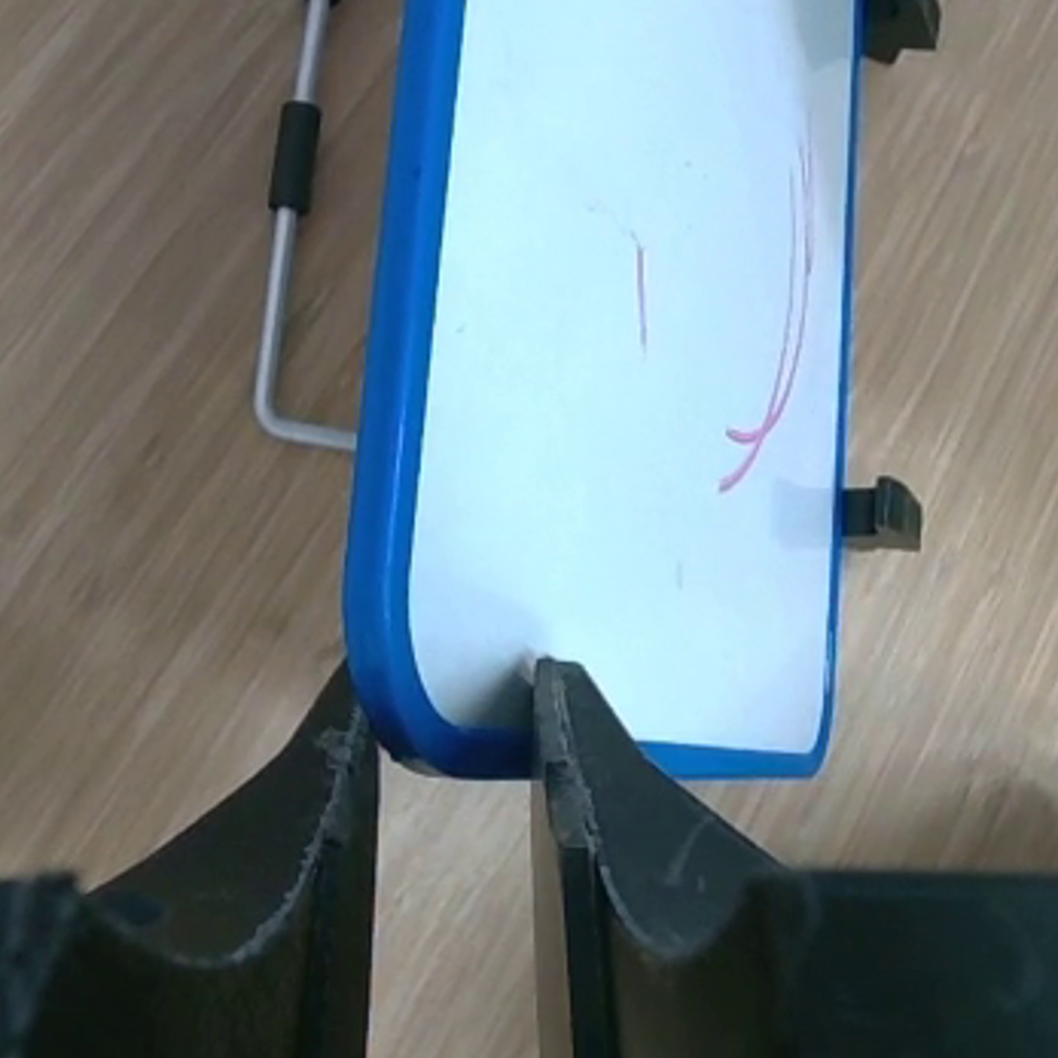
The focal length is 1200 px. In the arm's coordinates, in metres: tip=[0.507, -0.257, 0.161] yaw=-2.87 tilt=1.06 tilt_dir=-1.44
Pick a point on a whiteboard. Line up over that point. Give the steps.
Whiteboard: pixel (614, 501)
Where the gripper would land: (463, 683)
Gap right in the picture ≈ 0.026 m
Gap up in the picture ≈ 0.028 m
Picture right, in the arm's axes = (cos(yaw), sin(yaw)) = (cos(-2.87), sin(-2.87)) = (-0.963, -0.268)
Picture up, in the arm's axes = (-sin(yaw), cos(yaw)) = (0.268, -0.963)
Move = gap right × picture right + gap up × picture up = 0.026 × (-0.963, -0.268) + 0.028 × (0.268, -0.963) = (-0.018, -0.034) m
Goal = tip + move = (0.507, -0.257) + (-0.018, -0.034) = (0.489, -0.291) m
Distance to move = √((-0.018)² + (-0.034)²) = 0.038 m
Lined up before the move (within 0.02 m)? 0.038 ≥ 0.02, so no
